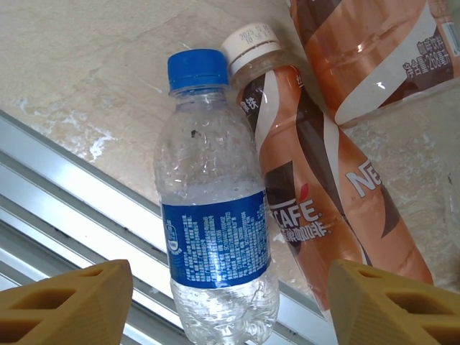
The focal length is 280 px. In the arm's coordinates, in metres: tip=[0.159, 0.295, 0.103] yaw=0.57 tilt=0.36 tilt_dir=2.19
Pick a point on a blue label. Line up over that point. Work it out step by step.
Blue label: at (218, 244)
Spot straight below the gripper: (232, 235)
Error right in the image ≈ -0.006 m
Error up in the image ≈ -0.004 m
Image right, in the arm's axes = (cos(yaw), sin(yaw)) = (cos(0.57), sin(0.57)) = (0.842, 0.540)
Image up, in the arm's axes = (-sin(yaw), cos(yaw)) = (-0.540, 0.842)
Move = error right · image right + error up · image up = -0.006 · (0.842, 0.540) + (-0.004) · (-0.540, 0.842) = (-0.003, -0.007) m
New position = tip + move = (0.159, 0.295) + (-0.003, -0.007) = (0.156, 0.288) m
Length of the move = √((-0.003)² + (-0.007)²) = 0.008 m
Lined up before the move (within 0.02 m)? 0.008 < 0.02, so yes
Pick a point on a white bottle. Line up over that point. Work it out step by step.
White bottle: at (210, 183)
Spot straight below the gripper: (232, 235)
Error right in the image ≈ -0.010 m
Error up in the image ≈ 0.024 m
Image right, in the arm's axes = (cos(yaw), sin(yaw)) = (cos(0.57), sin(0.57)) = (0.842, 0.540)
Image up, in the arm's axes = (-sin(yaw), cos(yaw)) = (-0.540, 0.842)
Move = error right · image right + error up · image up = -0.010 · (0.842, 0.540) + 0.024 · (-0.540, 0.842) = (-0.021, 0.015) m
New position = tip + move = (0.159, 0.295) + (-0.021, 0.015) = (0.138, 0.310) m
Length of the move = √((-0.021)² + 0.015²) = 0.026 m
Lined up before the move (within 0.02 m)? 0.026 ≥ 0.02, so no
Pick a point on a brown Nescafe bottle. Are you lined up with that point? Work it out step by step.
Brown Nescafe bottle: at (334, 211)
Spot straight below the gripper: (232, 235)
Error right in the image ≈ 0.045 m
Error up in the image ≈ 0.011 m
Image right, in the arm's axes = (cos(yaw), sin(yaw)) = (cos(0.57), sin(0.57)) = (0.842, 0.540)
Image up, in the arm's axes = (-sin(yaw), cos(yaw)) = (-0.540, 0.842)
Move = error right · image right + error up · image up = 0.045 · (0.842, 0.540) + 0.011 · (-0.540, 0.842) = (0.032, 0.034) m
New position = tip + move = (0.159, 0.295) + (0.032, 0.034) = (0.191, 0.329) m
Length of the move = √(0.032² + 0.034²) = 0.047 m
Lined up (within 0.02 m)? 0.047 ≥ 0.02, so no
